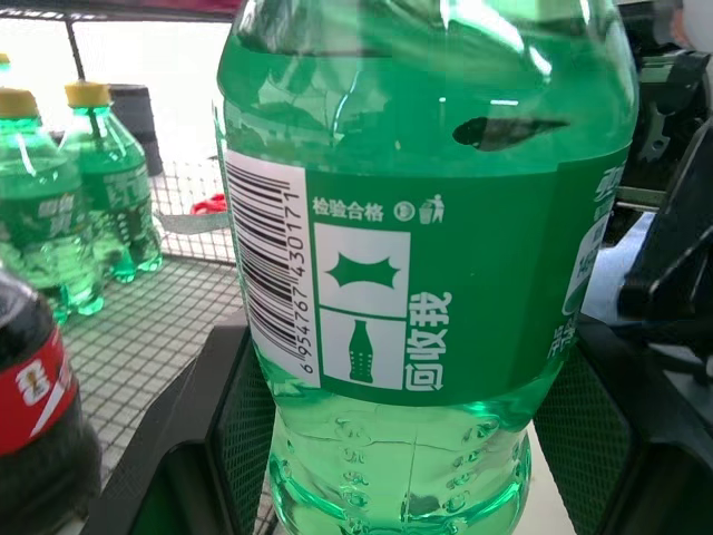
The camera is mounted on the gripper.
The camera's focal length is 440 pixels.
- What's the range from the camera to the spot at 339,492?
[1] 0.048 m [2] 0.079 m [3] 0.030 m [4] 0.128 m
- [2] 0.079 m
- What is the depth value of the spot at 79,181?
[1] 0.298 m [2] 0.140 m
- [1] 0.298 m
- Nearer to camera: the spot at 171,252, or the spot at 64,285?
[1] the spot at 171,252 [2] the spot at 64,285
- [2] the spot at 64,285
